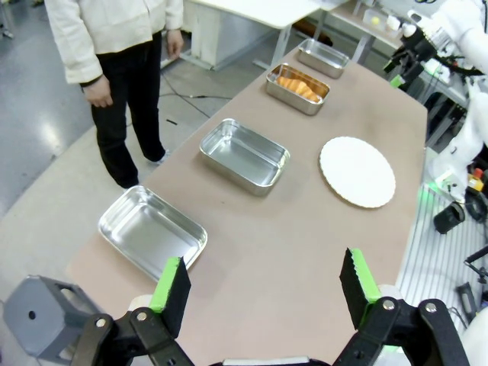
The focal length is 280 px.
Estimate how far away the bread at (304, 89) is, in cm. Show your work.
Real size: about 14.3 cm
Edge pixels: (278, 77), (319, 97)
Size in pixels = sqrt((319 - 278)^2 + (97 - 77)^2) = 46 px
Distance = focal length * real size / size in pixels = 280 * 14.3 / 46 = 87.0 cm
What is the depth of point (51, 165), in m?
1.53
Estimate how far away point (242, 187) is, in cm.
59.7
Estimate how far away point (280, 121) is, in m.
0.75
